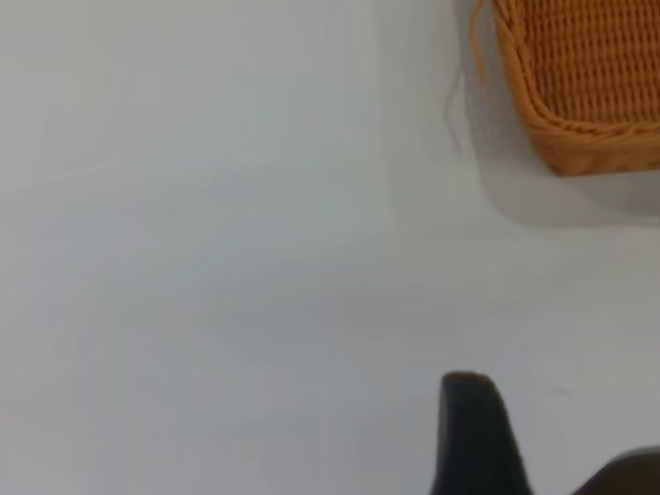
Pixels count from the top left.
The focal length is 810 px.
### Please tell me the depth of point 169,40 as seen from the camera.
~24.1 in.

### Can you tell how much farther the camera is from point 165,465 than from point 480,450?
~15.2 in.

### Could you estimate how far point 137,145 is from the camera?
~22.7 in.

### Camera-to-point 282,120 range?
~22.7 in.

